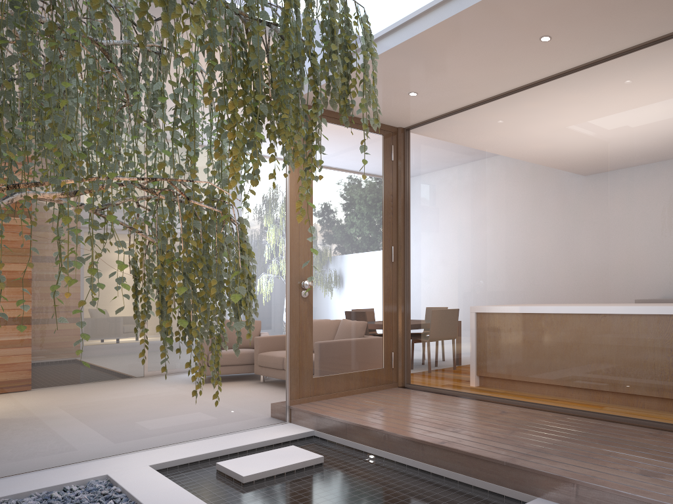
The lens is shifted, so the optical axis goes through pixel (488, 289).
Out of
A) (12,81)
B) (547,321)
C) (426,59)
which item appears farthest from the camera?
(547,321)

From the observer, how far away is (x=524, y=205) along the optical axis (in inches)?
167

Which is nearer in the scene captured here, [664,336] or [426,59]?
[664,336]

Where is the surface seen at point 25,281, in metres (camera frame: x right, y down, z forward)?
(-2.75, -0.04, 3.26)

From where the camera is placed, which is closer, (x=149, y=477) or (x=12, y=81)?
(x=12, y=81)

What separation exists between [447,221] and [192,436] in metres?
2.54

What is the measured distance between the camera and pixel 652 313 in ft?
11.5

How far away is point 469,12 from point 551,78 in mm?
1097

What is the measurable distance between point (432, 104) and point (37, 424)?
3.46m

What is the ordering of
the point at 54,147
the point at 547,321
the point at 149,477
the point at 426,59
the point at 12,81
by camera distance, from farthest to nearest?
the point at 547,321
the point at 426,59
the point at 149,477
the point at 12,81
the point at 54,147

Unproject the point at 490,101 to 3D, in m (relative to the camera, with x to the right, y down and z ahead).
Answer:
(-0.04, -1.53, 4.50)

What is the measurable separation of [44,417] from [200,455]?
901 millimetres

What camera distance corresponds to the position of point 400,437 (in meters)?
3.44

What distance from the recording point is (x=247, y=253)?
1785 millimetres

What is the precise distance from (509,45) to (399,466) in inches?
108

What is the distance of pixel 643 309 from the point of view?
140 inches

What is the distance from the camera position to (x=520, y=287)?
4.27m

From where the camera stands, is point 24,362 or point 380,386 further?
point 380,386

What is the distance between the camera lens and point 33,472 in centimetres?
327

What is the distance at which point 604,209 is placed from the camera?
3.76 meters

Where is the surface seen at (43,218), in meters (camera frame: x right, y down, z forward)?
(-2.70, -0.43, 3.32)

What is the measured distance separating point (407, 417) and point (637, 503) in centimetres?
199

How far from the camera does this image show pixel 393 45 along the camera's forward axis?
3543 mm
